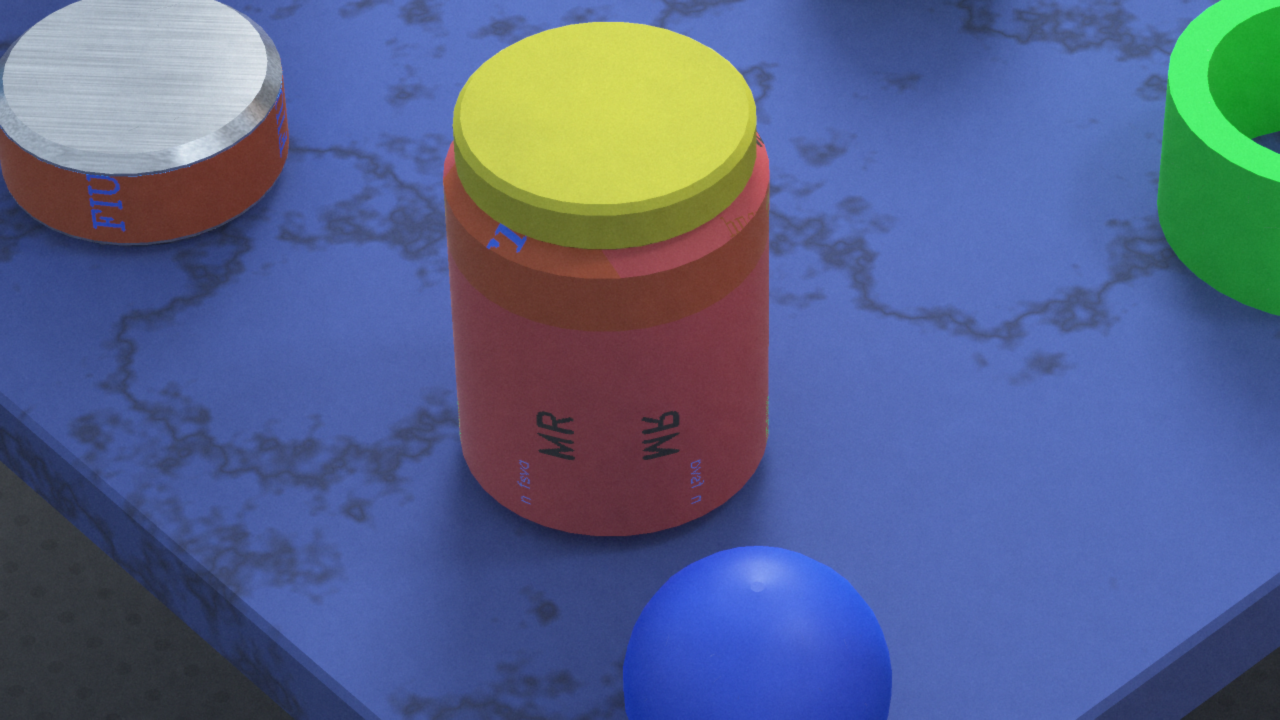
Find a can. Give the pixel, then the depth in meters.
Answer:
(141, 119), 1.190 meters

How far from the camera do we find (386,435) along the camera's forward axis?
1.142 metres

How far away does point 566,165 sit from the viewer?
3.421ft

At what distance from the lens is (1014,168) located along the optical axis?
122.1 cm

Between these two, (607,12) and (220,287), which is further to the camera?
(607,12)

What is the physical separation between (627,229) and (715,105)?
0.046m

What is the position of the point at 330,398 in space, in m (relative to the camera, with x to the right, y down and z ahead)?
(-0.086, 0.011, 1.153)

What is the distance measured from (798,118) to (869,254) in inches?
2.56

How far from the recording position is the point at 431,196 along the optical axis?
1.216 m

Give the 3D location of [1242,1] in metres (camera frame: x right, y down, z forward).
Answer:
(0.175, -0.104, 1.200)

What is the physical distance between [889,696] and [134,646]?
1039 mm

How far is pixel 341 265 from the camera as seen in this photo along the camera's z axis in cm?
119.4

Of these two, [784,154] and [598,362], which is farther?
[784,154]

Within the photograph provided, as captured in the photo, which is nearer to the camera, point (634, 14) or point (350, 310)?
point (350, 310)

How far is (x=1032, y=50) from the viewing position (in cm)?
126.2

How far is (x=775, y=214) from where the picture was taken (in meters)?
1.208

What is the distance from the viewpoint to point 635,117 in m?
1.056

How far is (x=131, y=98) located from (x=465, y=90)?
0.166 meters
